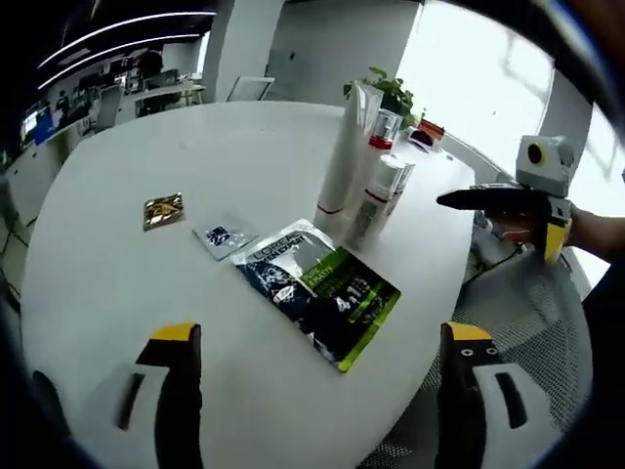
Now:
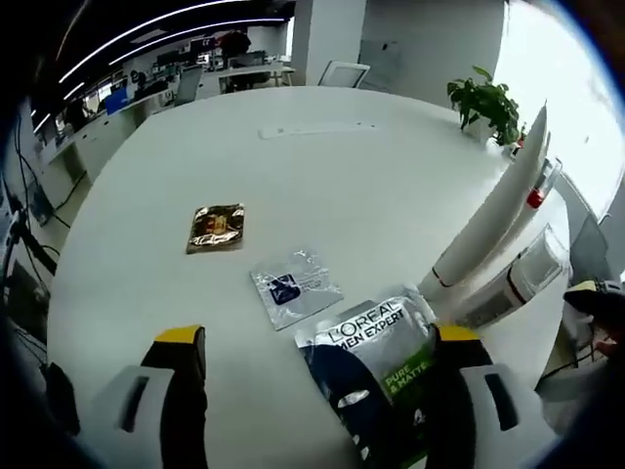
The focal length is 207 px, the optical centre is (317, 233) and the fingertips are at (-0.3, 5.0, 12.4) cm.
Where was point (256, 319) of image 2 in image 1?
[202, 258]
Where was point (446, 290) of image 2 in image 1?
[334, 218]
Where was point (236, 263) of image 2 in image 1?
[182, 229]
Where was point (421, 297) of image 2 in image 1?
[316, 228]
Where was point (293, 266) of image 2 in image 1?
[223, 221]
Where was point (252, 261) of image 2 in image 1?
[193, 225]
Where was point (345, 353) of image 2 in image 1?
[268, 264]
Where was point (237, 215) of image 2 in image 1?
[177, 200]
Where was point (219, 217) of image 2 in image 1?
[164, 204]
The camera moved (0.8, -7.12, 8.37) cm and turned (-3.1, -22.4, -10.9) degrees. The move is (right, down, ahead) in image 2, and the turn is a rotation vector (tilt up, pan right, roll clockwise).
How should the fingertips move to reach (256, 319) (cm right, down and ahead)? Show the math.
Match in image 1: (202, 258)
Lens distortion: too large to triangulate
Depth ≈ 15.1 cm
Right of the camera ≈ -4.9 cm
Down from the camera ≈ 6.9 cm
From the fingertips = (right, down, depth) − fingertips = (-4.9, 6.9, 15.1) − (-0.3, 5.0, 12.4) = (-4.6, 1.9, 2.7) cm
Between the fingers? no
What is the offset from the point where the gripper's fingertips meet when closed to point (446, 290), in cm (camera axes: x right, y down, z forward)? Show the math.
Match in image 1: (334, 218)
Lens distortion: too large to triangulate
Depth ≈ 15.0 cm
Right of the camera ≈ 11.4 cm
Down from the camera ≈ 5.0 cm
From the fingertips = (right, down, depth) − fingertips = (11.4, 5.0, 15.0) − (-0.3, 5.0, 12.4) = (11.7, 0.0, 2.6) cm
Between the fingers? no
